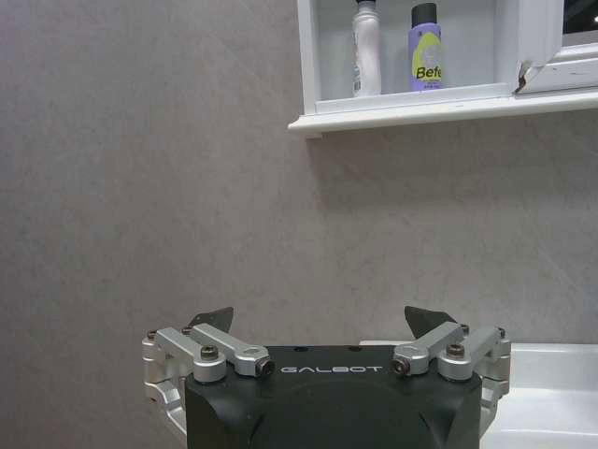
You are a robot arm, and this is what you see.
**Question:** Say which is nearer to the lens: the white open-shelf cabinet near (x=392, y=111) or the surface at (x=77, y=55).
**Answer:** the white open-shelf cabinet near (x=392, y=111)

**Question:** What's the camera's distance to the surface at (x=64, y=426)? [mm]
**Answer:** roughly 858 millimetres

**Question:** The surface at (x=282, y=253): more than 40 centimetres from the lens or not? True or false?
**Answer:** true

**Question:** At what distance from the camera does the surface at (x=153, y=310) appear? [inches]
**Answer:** roughly 29.9 inches

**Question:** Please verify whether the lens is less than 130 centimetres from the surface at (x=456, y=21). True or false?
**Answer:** true

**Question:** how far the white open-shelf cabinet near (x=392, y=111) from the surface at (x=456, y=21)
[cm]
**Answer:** roughly 21.3 centimetres

